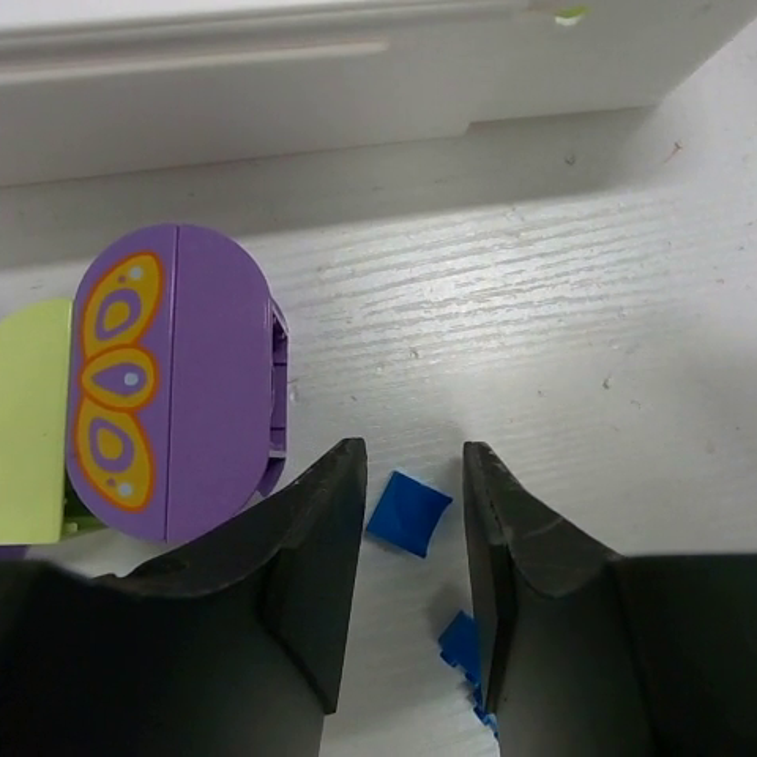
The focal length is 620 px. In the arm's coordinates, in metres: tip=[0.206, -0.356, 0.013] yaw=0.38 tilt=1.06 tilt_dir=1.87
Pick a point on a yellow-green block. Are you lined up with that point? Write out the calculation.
Yellow-green block: at (10, 464)
Going straight down, the gripper lands at: (419, 456)
Offset right in the image ≈ -0.080 m
Offset up in the image ≈ -0.004 m
Image right, in the arm's axes = (cos(yaw), sin(yaw)) = (cos(0.38), sin(0.38)) = (0.929, 0.371)
Image up, in the arm's axes = (-sin(yaw), cos(yaw)) = (-0.371, 0.929)
Move = offset right × image right + offset up × image up = -0.080 × (0.929, 0.371) + (-0.004) × (-0.371, 0.929) = (-0.073, -0.033) m
Target = tip + move = (0.206, -0.356) + (-0.073, -0.033) = (0.133, -0.389) m
Distance to move = √((-0.073)² + (-0.033)²) = 0.080 m
Lined up (within 0.02 m)? 0.080 ≥ 0.02, so no
